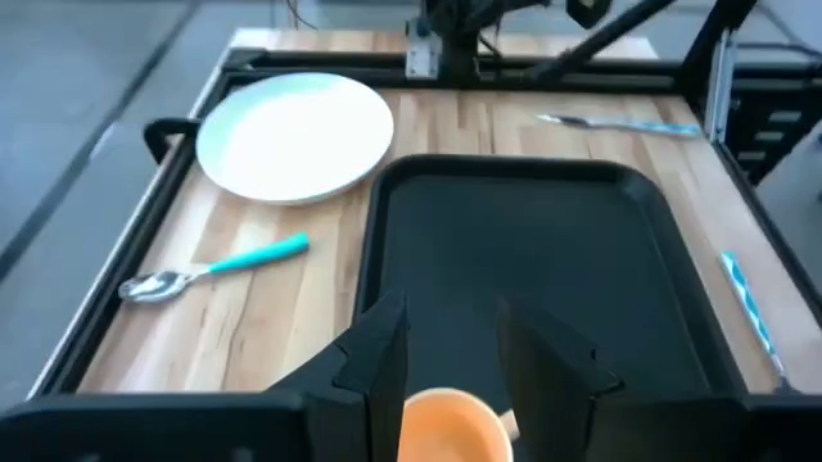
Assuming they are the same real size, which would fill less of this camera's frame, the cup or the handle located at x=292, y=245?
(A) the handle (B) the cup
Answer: (A) the handle
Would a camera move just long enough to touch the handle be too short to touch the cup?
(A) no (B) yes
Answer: (A) no
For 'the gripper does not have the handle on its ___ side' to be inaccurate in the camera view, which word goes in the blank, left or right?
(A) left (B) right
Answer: (A) left
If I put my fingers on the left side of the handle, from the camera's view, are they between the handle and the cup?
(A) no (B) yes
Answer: (A) no
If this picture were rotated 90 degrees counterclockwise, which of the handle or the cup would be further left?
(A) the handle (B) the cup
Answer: (A) the handle
